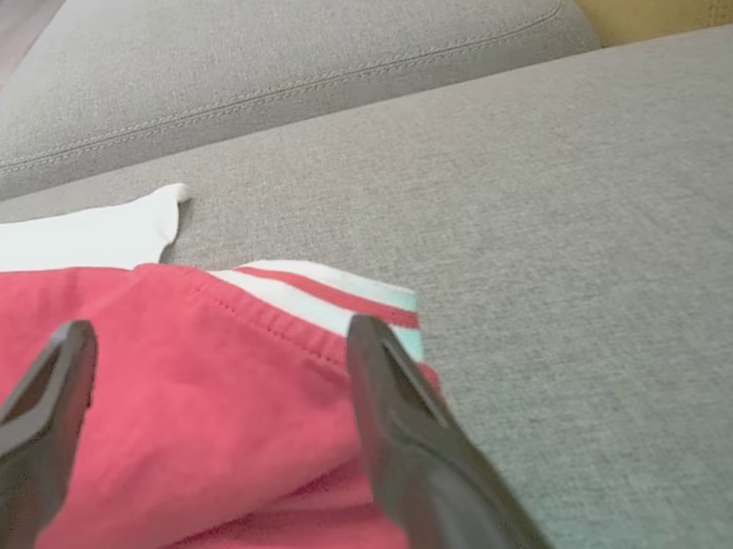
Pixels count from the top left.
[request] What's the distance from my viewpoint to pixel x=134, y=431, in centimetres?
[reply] 12.4 centimetres
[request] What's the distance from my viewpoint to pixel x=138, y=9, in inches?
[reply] 24.0 inches
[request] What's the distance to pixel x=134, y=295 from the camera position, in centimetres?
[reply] 15.3 centimetres
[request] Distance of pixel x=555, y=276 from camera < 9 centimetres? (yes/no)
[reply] no
